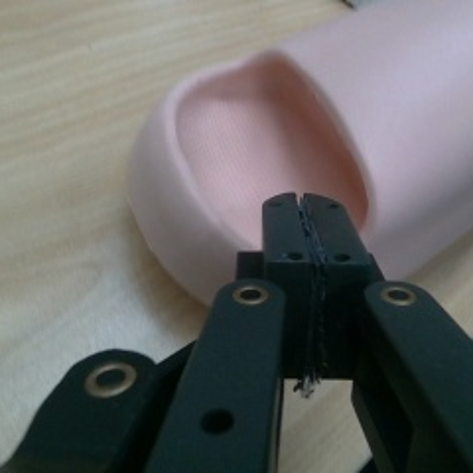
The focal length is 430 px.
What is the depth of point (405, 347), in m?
0.063
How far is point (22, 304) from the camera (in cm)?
12.9
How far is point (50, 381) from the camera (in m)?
0.121
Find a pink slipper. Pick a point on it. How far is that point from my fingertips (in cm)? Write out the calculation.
Where the fingertips would meet: pixel (290, 218), depth ≈ 10.8 cm
Pink slipper: pixel (414, 113), depth ≈ 13.5 cm
Forward = object depth − fingertip depth = 13.5 − 10.8 = 2.7 cm
Right of the fingertips ≈ 4.1 cm
Down from the fingertips ≈ -3.4 cm
Total distance = √(forward² + right² + down²) = √(2.7² + 4.1² + (-3.4)²) = 6.0 cm
